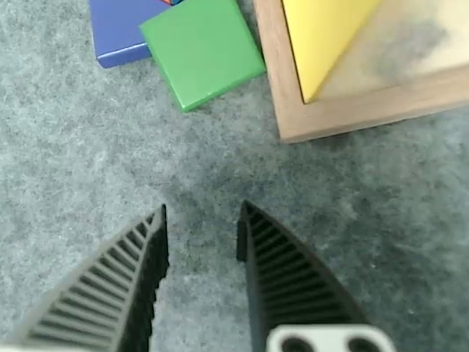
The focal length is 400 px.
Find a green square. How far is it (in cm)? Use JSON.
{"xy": [202, 44], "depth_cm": 14.3}
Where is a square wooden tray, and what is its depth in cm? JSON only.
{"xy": [420, 60], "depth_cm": 13.0}
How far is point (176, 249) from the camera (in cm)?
14.7
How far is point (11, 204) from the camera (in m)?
0.168
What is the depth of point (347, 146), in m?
0.138
